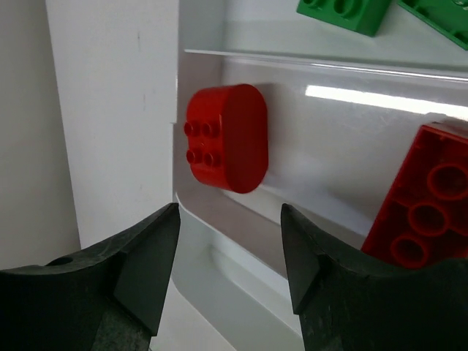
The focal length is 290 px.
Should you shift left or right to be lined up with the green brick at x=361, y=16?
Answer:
Right
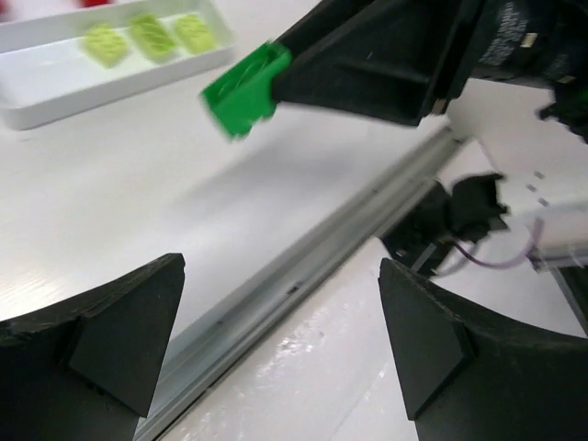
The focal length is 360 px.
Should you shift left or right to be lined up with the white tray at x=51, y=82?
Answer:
Left
